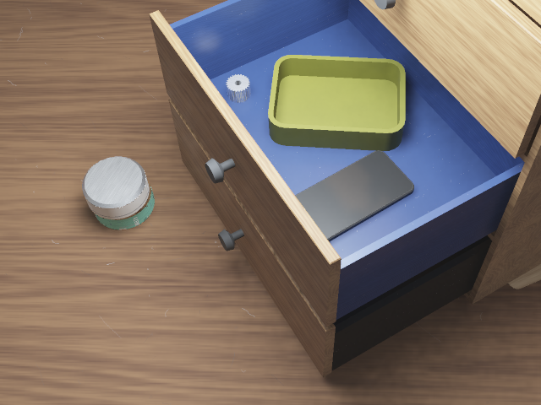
160 mm wide hole, the can near (116, 187) pass or not
[1] No
[2] Yes
2
Tell me if the gear would slide into a 17 mm opening without touching the sides.
[1] Yes
[2] No
2
how wide the tray is?
[1] 311 mm
[2] 161 mm
2
